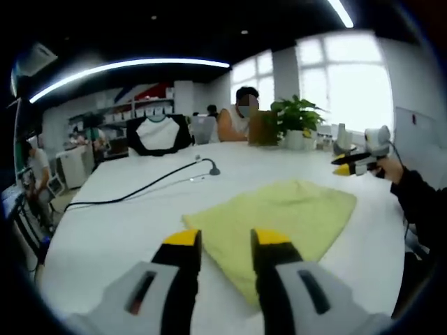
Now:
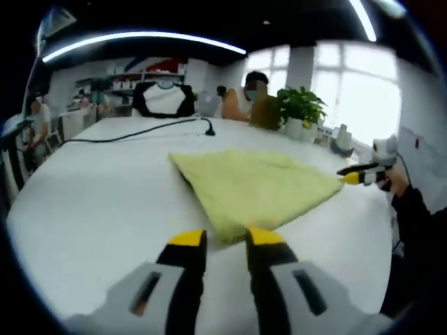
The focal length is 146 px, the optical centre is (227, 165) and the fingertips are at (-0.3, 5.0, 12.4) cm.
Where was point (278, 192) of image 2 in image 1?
[298, 237]
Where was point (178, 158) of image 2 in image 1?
[191, 219]
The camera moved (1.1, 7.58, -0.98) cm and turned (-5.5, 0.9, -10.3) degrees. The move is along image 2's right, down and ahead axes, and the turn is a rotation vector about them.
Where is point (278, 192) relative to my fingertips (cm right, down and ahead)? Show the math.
Same point in image 1: (298, 237)
Lens distortion: too large to triangulate
Depth by eye ≈ 22.0 cm
Right of the camera ≈ 8.0 cm
Down from the camera ≈ 4.3 cm
Offset = (right, down, depth) - fingertips = (8.0, 4.3, 22.0) - (-0.3, 5.0, 12.4) = (8.3, -0.7, 9.6) cm
Between the fingers? no
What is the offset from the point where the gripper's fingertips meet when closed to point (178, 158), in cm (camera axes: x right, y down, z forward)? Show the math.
Same point in image 1: (191, 219)
Lens distortion: too large to triangulate
Depth by eye ≈ 26.2 cm
Right of the camera ≈ -9.2 cm
Down from the camera ≈ -1.2 cm
Offset = (right, down, depth) - fingertips = (-9.2, -1.2, 26.2) - (-0.3, 5.0, 12.4) = (-8.9, -6.2, 13.8) cm
Between the fingers? no
